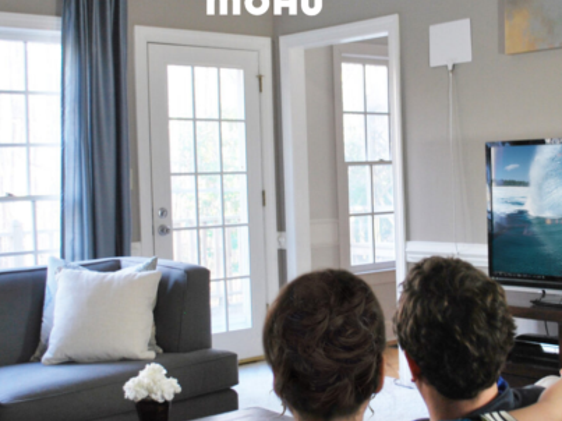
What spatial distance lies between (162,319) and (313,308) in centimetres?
250

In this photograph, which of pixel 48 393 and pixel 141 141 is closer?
pixel 48 393

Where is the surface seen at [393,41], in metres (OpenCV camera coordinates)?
(0.67, -1.00, 4.38)

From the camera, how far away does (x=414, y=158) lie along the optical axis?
434cm

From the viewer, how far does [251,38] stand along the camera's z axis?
508cm

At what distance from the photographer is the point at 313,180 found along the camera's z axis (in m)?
5.33

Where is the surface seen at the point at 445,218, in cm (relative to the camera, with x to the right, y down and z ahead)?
(93, 4, 418)

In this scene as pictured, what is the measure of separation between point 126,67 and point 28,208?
3.27 ft

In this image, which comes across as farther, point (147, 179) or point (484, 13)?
point (147, 179)

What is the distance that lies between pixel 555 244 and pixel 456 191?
0.78 m

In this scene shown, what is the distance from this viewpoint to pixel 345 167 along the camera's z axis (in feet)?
17.9

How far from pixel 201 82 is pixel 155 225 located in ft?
3.25

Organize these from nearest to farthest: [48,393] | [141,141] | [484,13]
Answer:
[48,393], [484,13], [141,141]

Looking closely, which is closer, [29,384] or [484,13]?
[29,384]

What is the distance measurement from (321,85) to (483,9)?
1668mm

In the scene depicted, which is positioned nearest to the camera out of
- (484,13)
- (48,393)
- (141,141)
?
(48,393)

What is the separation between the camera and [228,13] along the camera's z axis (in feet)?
16.4

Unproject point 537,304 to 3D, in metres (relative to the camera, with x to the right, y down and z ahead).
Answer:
(1.21, 0.44, 3.45)

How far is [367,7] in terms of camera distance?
4546 millimetres

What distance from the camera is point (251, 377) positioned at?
468 centimetres

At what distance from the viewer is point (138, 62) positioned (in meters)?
4.67

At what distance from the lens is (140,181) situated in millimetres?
4665

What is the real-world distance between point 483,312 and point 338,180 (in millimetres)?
4309
